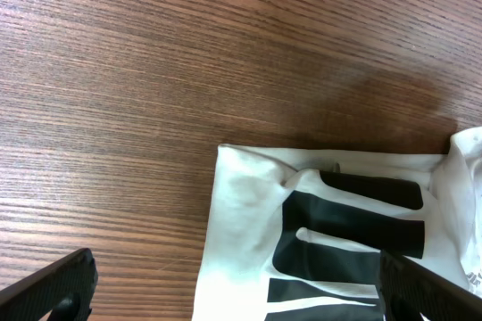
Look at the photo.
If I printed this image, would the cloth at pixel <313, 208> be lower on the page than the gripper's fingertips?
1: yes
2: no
2
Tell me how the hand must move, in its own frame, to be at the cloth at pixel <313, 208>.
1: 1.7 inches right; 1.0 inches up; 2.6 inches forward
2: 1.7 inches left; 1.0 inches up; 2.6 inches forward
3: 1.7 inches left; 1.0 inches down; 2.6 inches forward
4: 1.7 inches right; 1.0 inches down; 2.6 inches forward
4
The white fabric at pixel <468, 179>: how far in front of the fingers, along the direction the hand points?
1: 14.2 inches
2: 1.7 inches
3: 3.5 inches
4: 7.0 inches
3
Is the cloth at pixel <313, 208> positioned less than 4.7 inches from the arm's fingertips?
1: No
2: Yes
2
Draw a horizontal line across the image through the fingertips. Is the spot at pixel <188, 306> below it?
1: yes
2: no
1
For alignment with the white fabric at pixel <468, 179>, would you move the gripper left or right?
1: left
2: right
2
